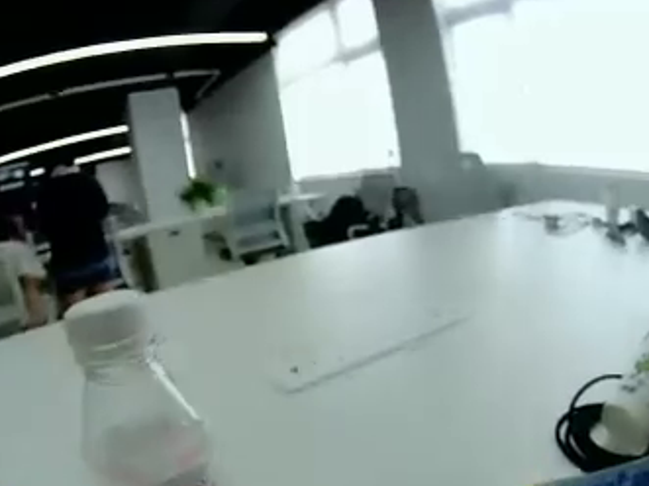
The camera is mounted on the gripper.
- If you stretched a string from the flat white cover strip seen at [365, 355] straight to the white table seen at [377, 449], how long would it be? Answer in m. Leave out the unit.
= 0.172
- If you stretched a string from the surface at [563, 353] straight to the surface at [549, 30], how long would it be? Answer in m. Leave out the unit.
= 2.473
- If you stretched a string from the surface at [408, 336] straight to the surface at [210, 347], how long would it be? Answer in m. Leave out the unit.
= 0.263
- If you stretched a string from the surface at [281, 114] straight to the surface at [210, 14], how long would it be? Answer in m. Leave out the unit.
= 1.403
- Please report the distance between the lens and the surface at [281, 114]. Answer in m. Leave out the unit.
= 4.592
